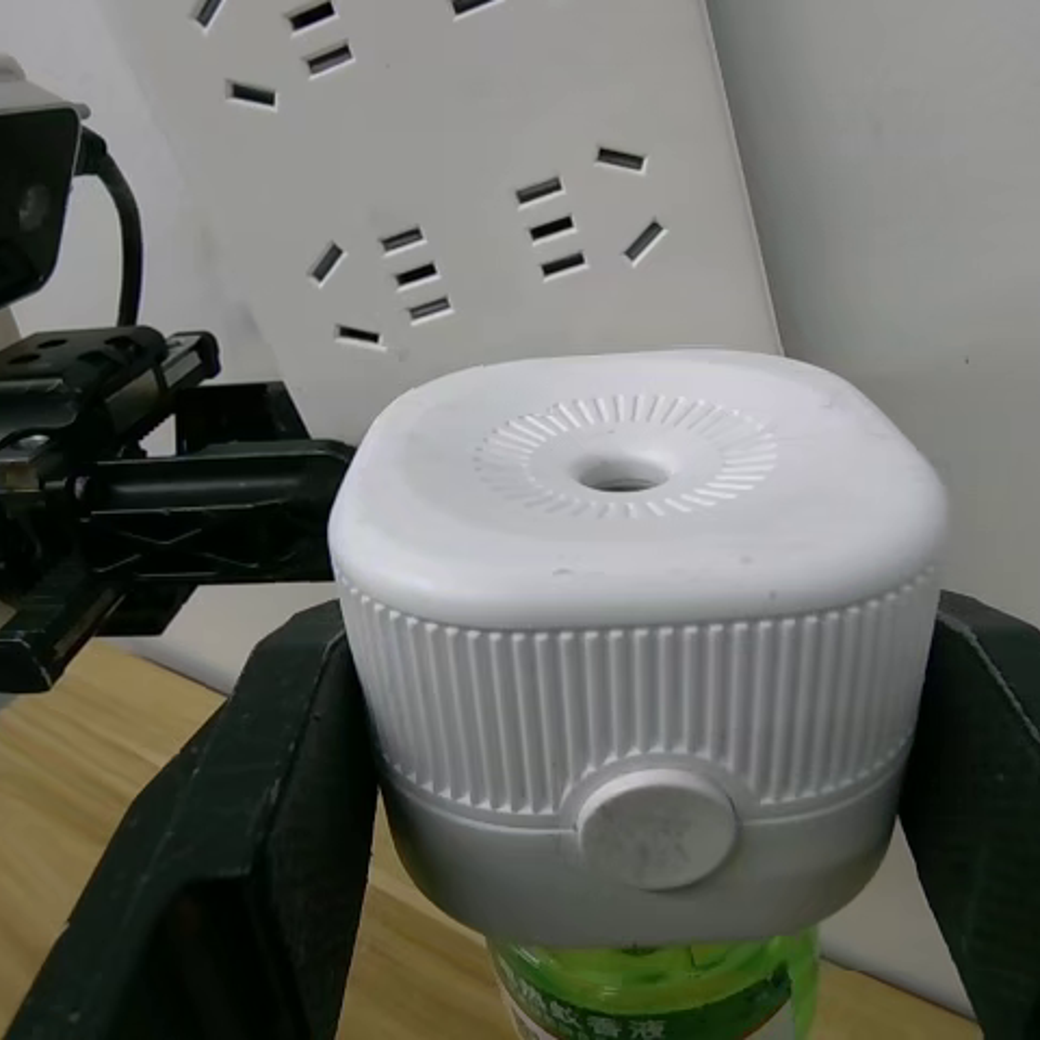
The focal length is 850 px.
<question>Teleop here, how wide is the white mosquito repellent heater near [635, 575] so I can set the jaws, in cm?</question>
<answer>That'd be about 5.0 cm.</answer>
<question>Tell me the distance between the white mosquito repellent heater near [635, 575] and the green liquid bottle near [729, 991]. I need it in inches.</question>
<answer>Best guess: 2.0 in.</answer>
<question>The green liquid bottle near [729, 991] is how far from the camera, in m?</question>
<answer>I'd estimate 0.085 m.</answer>
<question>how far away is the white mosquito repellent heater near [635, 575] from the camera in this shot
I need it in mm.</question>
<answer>65 mm.</answer>
